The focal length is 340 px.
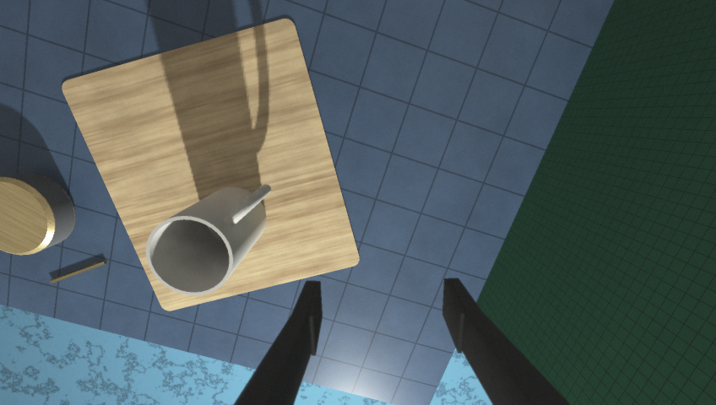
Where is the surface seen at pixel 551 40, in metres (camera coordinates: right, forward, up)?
(0.198, 0.344, 0.166)

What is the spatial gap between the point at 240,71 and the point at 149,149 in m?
0.13

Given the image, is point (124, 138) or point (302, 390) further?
point (302, 390)

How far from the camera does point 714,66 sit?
1.428 feet

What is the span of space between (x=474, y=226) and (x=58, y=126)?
46.9 cm

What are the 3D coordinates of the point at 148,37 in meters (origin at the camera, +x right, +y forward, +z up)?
(-0.210, 0.338, 0.165)

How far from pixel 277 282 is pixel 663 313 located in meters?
0.47

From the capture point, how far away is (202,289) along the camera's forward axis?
0.29 m

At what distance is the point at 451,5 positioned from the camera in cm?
33.5

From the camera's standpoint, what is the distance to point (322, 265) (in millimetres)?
401

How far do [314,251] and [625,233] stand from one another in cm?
44.8

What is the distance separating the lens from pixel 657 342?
403mm

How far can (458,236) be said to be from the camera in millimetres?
396

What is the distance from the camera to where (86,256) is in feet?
1.30

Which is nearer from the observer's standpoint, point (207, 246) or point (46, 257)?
point (207, 246)

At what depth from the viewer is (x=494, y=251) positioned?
1.319 ft

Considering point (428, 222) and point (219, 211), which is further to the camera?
point (428, 222)
